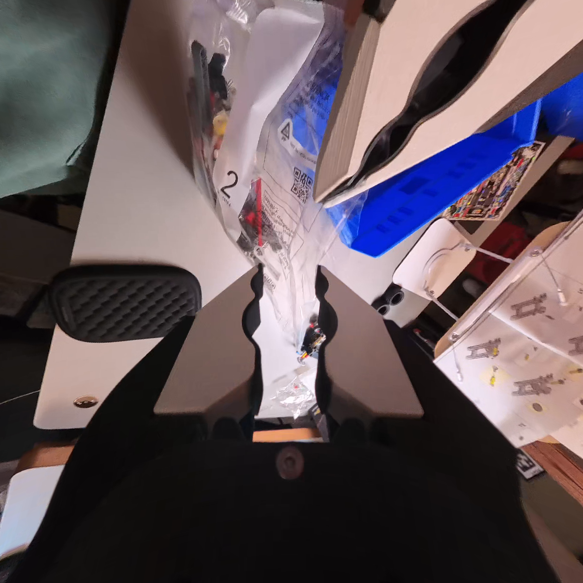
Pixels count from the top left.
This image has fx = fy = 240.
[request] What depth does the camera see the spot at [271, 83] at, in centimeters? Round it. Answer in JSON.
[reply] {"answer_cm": 13}
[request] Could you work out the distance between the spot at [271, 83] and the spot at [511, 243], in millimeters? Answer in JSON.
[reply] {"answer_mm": 1888}
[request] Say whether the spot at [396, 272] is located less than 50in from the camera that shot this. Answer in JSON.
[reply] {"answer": true}
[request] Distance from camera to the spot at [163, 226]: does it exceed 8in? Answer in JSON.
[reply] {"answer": true}
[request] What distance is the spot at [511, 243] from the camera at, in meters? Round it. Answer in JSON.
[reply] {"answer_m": 1.46}
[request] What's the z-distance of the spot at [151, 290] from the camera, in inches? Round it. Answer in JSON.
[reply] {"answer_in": 14}
